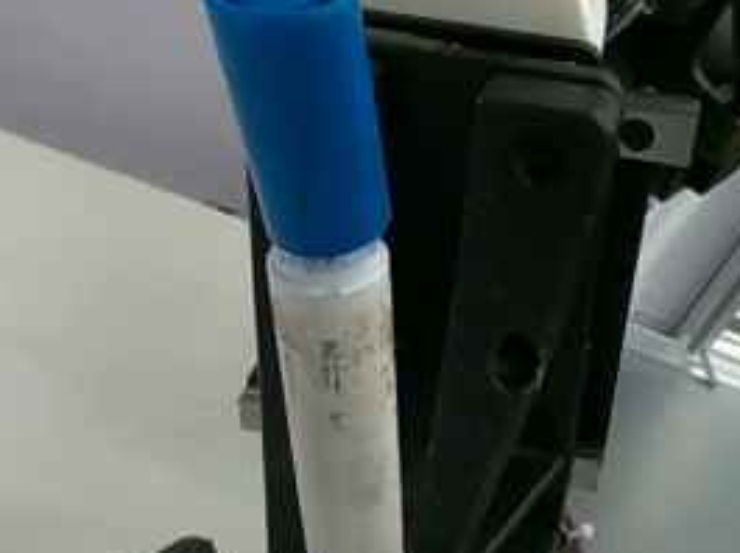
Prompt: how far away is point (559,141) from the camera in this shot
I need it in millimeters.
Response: ~169mm

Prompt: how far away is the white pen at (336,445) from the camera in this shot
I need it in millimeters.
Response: ~146mm

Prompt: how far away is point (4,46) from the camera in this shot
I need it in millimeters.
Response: ~757mm

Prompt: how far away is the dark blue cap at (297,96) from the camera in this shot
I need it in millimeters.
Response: ~115mm

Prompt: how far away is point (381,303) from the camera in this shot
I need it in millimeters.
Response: ~135mm

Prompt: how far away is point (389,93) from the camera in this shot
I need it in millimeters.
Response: ~186mm

